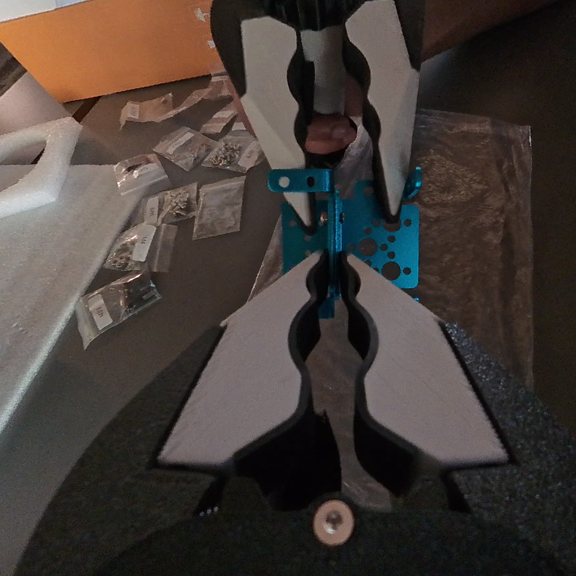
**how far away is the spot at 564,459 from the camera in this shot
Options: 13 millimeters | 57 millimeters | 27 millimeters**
57 millimeters

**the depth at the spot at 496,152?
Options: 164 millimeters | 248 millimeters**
248 millimeters

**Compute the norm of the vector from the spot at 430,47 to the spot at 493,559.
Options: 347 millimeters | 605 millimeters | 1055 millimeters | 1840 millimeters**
347 millimeters

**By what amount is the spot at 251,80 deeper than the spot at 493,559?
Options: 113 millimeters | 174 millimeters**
113 millimeters

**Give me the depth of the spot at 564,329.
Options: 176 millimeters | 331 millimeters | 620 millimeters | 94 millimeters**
176 millimeters

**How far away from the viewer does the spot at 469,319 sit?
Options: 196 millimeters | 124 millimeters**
196 millimeters

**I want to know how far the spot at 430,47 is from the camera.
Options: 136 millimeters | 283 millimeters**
283 millimeters

